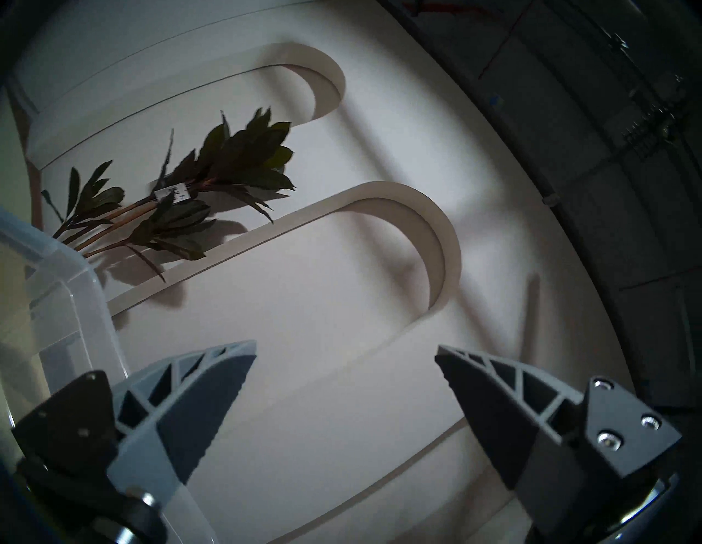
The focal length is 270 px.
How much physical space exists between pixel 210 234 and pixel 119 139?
110.0 cm

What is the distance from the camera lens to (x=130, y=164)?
4.648 feet

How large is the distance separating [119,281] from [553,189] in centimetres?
255.2

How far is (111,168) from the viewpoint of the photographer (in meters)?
1.390

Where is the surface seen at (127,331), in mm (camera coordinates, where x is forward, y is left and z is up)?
(1210, 1119, -304)

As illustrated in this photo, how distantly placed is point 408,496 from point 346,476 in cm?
47.6

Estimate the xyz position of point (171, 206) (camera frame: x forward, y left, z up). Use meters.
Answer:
(1.025, 0.722, 0.267)

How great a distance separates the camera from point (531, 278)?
1.478m

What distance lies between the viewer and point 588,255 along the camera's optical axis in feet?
5.148

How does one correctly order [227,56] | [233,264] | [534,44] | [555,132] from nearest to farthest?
1. [233,264]
2. [227,56]
3. [555,132]
4. [534,44]

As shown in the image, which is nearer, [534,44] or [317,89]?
[317,89]

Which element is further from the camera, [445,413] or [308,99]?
[308,99]

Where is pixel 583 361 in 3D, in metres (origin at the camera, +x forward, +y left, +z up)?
(1.406, -1.459, -0.558)

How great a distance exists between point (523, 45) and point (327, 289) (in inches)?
121.11

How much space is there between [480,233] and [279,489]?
1624 millimetres

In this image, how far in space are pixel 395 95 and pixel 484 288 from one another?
1340mm

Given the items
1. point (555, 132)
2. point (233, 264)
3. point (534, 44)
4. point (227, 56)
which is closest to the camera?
point (233, 264)

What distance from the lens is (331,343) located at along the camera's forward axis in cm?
137.1

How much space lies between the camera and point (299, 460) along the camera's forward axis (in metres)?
1.051

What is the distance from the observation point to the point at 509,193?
1.610 m

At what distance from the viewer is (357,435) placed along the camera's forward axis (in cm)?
111.7

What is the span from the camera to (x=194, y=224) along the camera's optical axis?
1.083 meters

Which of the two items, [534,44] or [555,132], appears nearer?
[555,132]
